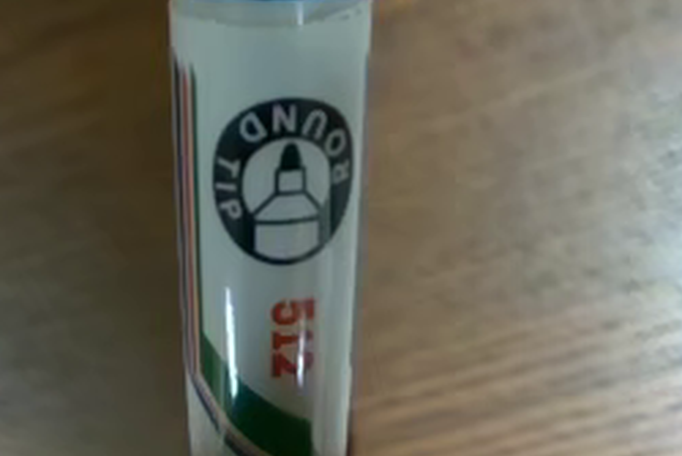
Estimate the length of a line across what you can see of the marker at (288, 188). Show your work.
Actual span ≈ 1.4 cm
Opposite edges: (178, 188), (361, 188)
Span in pixels = 361 - 178 = 183 px
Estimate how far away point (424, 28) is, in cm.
7.7
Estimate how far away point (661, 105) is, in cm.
7.9
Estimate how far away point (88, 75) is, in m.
0.081
